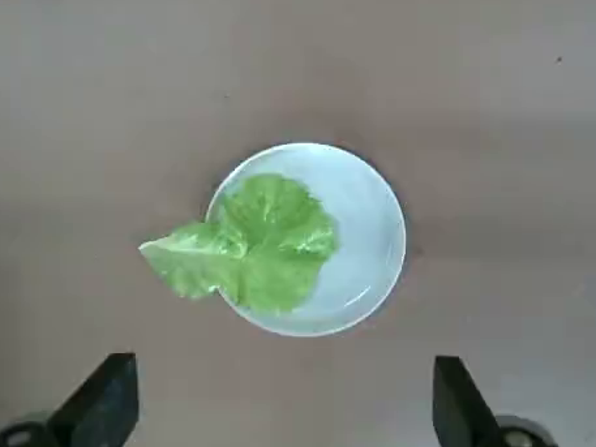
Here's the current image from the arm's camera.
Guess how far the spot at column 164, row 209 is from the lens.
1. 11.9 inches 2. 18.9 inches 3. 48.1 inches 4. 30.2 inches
2.
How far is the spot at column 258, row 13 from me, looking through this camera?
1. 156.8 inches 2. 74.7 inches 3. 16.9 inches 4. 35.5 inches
3.
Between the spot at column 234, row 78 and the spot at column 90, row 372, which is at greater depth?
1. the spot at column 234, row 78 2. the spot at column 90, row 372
2.
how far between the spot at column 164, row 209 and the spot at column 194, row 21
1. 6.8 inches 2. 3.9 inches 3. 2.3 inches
1.
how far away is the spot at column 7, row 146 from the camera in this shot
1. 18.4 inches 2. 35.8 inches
1.
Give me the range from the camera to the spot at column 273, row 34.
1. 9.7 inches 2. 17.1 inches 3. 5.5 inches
2.
